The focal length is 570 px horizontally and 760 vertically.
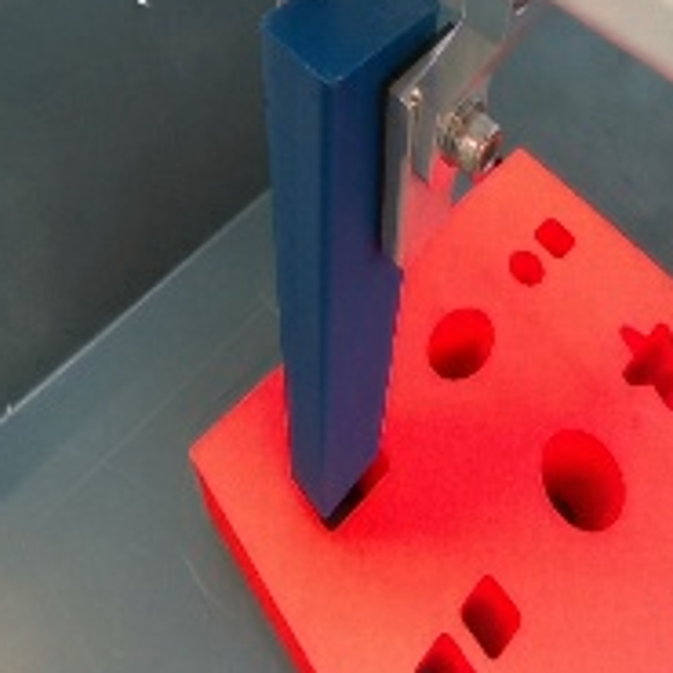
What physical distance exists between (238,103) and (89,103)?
0.09m

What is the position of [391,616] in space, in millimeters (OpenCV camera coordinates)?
(21, 79, 217)

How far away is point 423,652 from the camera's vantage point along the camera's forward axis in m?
0.21

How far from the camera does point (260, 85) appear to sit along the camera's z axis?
34.9 centimetres

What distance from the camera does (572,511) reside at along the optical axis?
10.81 inches

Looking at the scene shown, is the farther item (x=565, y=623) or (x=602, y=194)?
(x=602, y=194)

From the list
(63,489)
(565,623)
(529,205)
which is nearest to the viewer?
(565,623)

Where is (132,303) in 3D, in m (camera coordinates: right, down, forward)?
(-0.120, -0.015, 0.336)

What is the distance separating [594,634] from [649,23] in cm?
19.5

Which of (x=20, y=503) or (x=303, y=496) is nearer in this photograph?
(x=303, y=496)

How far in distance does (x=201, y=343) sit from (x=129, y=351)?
0.133 ft

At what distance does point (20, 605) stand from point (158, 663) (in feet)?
0.22

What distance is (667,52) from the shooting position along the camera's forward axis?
6.7 cm

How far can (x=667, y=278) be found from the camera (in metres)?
0.29

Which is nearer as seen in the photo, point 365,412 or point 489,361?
point 365,412

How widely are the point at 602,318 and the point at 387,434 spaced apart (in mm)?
120

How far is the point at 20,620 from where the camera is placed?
0.26m

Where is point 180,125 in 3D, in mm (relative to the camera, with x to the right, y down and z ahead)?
(-89, -90, 320)

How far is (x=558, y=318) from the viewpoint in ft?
0.91

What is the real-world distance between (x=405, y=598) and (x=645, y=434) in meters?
0.12

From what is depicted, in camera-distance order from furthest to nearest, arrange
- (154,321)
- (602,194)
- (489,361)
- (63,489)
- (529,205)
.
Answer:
(602,194) → (154,321) → (529,205) → (63,489) → (489,361)

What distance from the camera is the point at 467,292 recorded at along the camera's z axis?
28.4 centimetres

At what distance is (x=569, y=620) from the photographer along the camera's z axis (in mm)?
217
